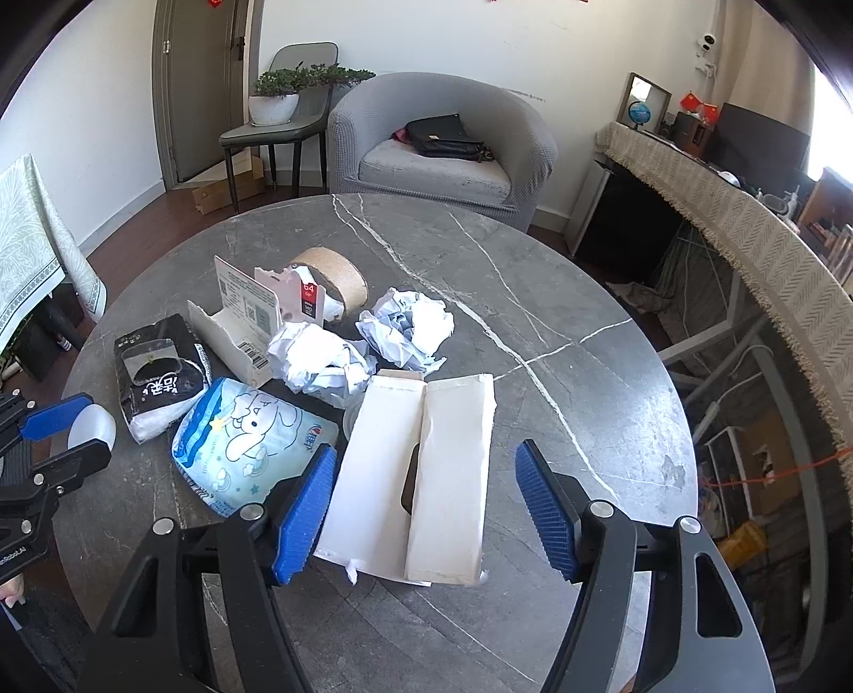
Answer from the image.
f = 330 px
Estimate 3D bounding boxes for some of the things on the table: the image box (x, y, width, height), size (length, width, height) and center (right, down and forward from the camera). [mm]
crumpled white paper: [268, 323, 109, 85]; [48, 30, 44]; [-49, 18, 149] mm

